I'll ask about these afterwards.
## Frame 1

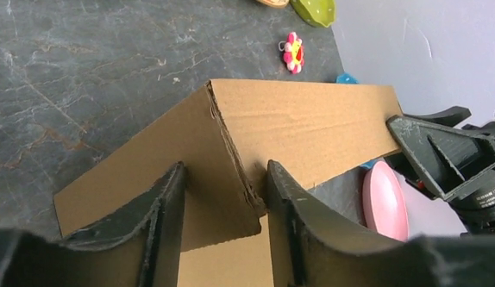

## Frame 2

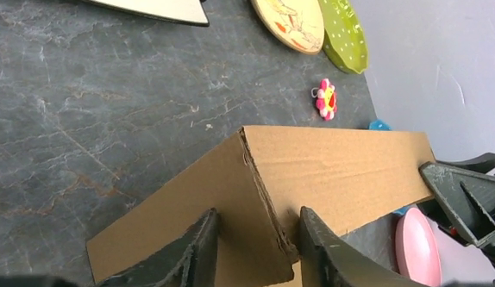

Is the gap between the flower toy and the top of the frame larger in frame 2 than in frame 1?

Yes.

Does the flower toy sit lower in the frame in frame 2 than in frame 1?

Yes.

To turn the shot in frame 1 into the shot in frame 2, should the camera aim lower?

No.

